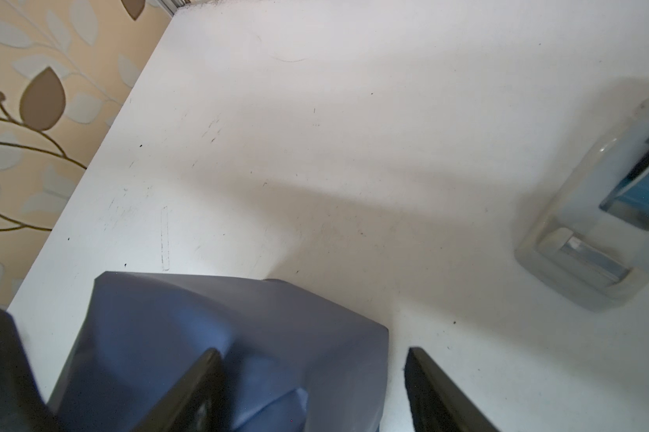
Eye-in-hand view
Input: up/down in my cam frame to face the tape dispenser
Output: Up, in the camera frame.
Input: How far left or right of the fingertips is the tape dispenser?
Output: Roughly 15.8 cm right for the tape dispenser.
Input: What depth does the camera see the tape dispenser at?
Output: Roughly 14.3 cm.
